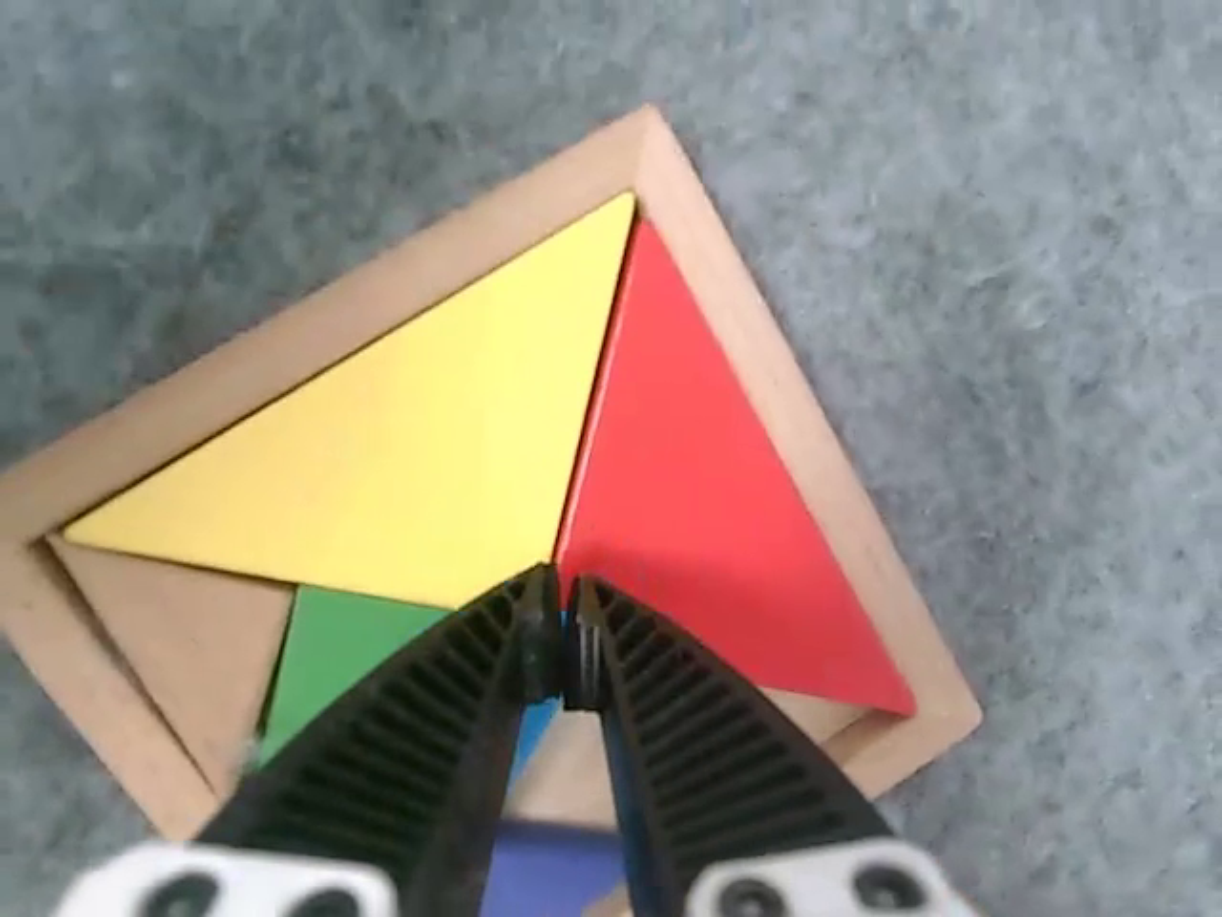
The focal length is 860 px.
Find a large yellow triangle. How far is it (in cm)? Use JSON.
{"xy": [403, 461], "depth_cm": 13.1}
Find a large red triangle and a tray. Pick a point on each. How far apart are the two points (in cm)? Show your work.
Large red triangle: pixel (707, 554), depth ≈ 14.2 cm
Tray: pixel (764, 383), depth ≈ 14.1 cm
Gap in the image plane ≈ 3.0 cm
Depth gap = 14.2 - 14.1 = 0.1 cm
Total distance = √(gap in the image plane² + depth gap²) = √(3.0² + 0.1²) = 3.0 cm
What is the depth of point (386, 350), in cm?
12.9
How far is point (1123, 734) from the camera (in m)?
0.17
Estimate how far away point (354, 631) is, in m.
0.13
